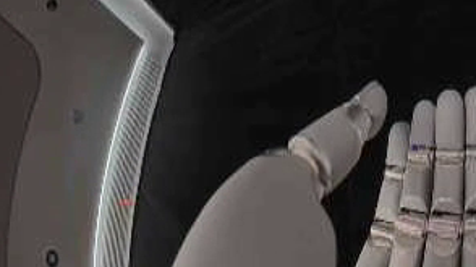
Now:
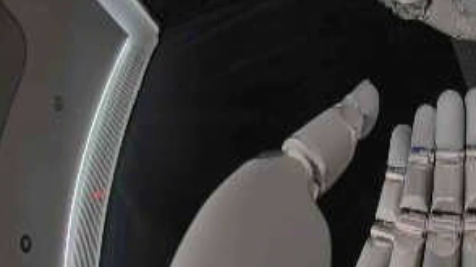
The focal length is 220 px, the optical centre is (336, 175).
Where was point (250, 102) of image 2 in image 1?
[274, 98]
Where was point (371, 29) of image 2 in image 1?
[395, 15]
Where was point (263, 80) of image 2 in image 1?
[286, 74]
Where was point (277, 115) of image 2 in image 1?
[304, 109]
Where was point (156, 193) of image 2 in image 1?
[182, 197]
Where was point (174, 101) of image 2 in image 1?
[194, 103]
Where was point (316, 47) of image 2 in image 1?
[339, 37]
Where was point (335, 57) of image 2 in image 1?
[360, 45]
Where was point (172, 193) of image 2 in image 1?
[199, 195]
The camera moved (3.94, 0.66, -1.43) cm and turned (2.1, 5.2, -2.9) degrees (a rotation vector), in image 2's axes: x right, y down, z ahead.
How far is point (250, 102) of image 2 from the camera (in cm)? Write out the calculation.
In image 1: (274, 98)
Lens distortion: too large to triangulate
Estimated depth: about 81.6 cm
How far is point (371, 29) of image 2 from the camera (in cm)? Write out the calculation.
In image 1: (395, 15)
Lens distortion: too large to triangulate
Estimated depth: about 77.2 cm
